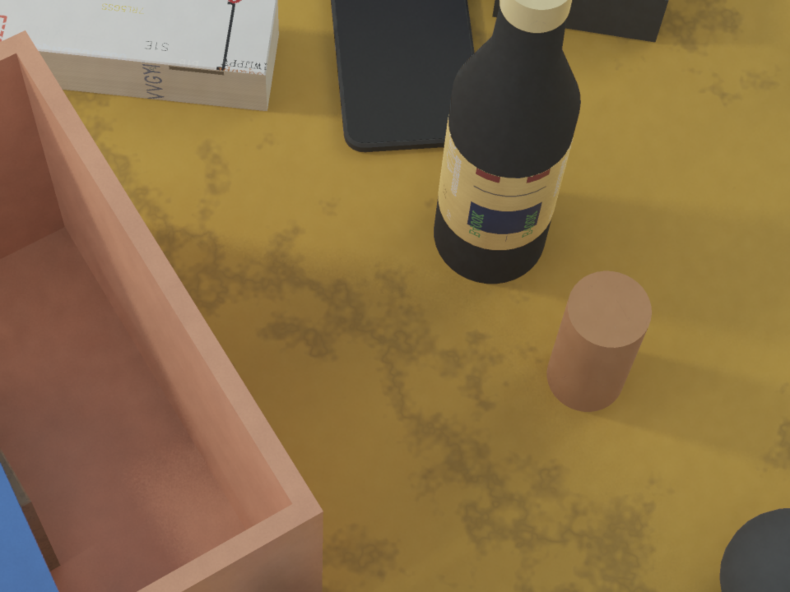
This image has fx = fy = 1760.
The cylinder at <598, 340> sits 82.6 centimeters from the camera.
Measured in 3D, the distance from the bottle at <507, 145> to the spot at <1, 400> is 29.0 centimeters.
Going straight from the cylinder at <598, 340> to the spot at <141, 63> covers 29.2 centimeters.
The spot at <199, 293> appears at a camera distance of 91.9 centimeters.
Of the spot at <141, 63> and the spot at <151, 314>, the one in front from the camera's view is the spot at <151, 314>.
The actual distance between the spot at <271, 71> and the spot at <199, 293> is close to 13.6 centimeters.
